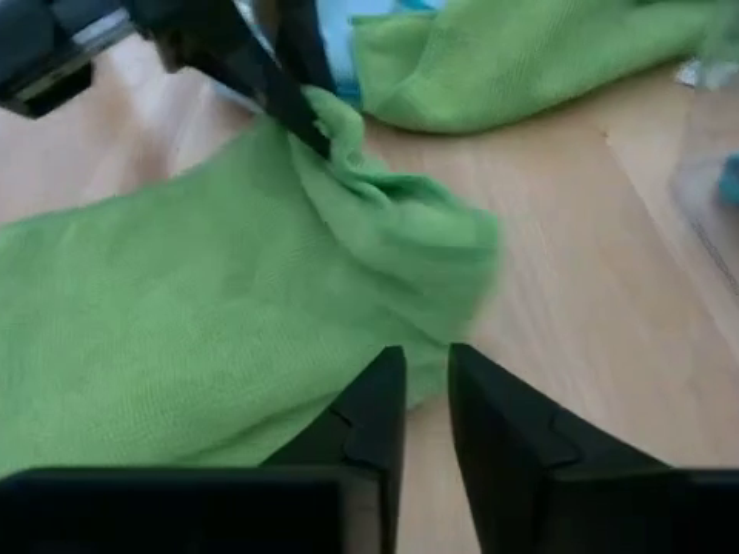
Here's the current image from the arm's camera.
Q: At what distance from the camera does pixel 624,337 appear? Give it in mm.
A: 172 mm
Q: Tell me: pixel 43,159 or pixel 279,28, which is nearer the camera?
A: pixel 279,28
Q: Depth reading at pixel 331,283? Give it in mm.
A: 189 mm
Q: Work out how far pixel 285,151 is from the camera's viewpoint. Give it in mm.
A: 236 mm
